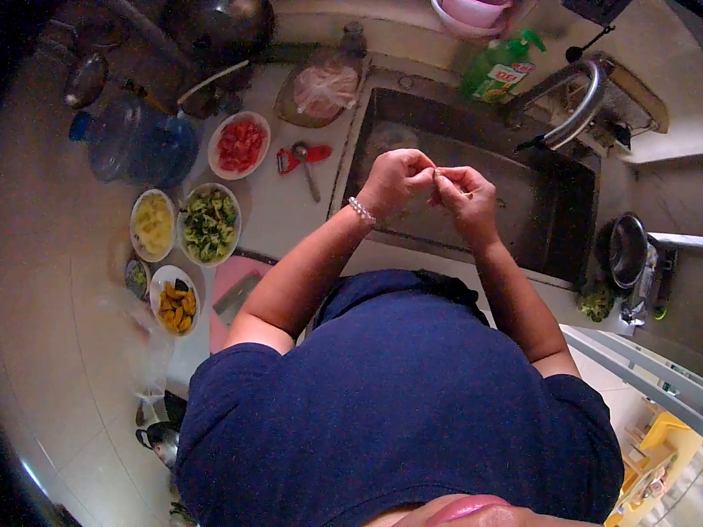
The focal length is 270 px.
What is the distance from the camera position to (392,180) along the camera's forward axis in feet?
1.016

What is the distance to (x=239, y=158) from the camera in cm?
58.1

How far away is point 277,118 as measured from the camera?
1.813ft

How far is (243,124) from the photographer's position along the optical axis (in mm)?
567

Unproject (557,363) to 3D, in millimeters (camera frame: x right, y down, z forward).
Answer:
(254, 126, 250)

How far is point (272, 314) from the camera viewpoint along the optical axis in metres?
0.316

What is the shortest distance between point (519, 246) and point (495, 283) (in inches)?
23.22

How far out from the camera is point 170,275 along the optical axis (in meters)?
0.618

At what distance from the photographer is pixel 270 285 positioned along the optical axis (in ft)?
1.045

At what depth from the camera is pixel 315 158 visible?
580 mm

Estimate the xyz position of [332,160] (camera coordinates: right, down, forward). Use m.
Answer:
(-0.046, -0.231, 0.581)

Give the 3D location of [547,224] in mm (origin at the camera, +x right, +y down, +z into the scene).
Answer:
(622, -129, 701)

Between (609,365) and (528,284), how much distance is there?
103.9 cm

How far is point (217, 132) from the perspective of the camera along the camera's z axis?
574 millimetres
